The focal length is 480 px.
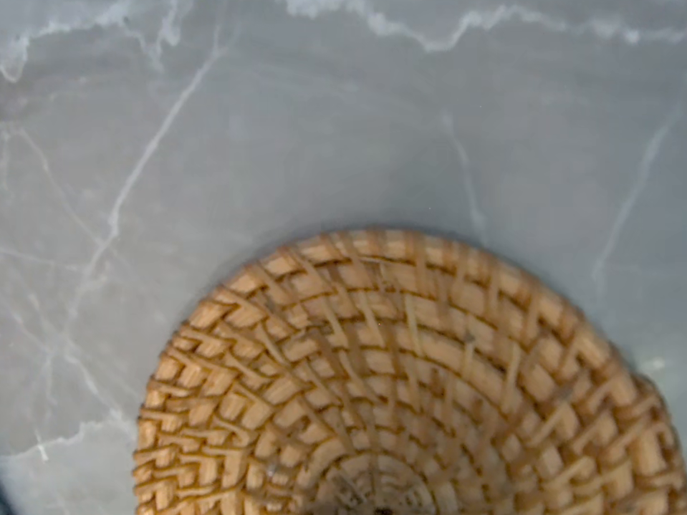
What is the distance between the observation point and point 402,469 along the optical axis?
0.093 m

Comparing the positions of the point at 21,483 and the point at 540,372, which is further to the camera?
the point at 21,483

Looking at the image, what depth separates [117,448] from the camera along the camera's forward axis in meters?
0.107

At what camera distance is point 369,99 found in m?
0.090

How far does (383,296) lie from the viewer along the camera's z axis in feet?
0.296

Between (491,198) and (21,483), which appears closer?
(491,198)

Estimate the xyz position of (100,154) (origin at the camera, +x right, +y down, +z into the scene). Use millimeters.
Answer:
(-51, -20, 101)

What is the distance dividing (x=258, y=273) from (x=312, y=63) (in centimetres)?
3.9

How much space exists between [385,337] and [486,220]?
27 millimetres

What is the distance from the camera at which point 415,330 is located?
0.294ft

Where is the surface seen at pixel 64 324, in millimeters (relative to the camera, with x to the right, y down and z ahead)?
(-63, 14, 106)

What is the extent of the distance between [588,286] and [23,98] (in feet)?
0.390

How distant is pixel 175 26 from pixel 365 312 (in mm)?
64

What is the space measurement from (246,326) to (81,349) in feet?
0.136

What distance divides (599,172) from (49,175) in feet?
0.357

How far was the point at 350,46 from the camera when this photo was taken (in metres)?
0.090

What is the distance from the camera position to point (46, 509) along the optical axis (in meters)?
0.113

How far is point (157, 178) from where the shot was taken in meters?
0.099

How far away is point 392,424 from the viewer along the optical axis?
0.303 ft

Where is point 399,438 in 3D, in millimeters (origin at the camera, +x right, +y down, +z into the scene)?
(11, 33, 92)

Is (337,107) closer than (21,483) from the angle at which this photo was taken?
Yes
